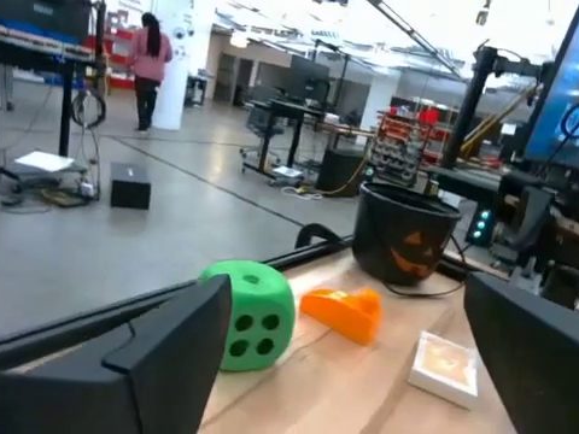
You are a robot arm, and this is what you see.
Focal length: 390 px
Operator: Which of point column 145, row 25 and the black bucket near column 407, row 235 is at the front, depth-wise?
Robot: The black bucket near column 407, row 235
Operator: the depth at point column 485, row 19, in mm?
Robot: 4616mm
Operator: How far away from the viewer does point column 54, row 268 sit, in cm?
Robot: 195.6cm
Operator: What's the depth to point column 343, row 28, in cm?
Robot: 521.0cm
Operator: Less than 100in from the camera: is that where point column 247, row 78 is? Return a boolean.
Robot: False
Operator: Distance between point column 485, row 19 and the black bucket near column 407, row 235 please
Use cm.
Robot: 522.0cm
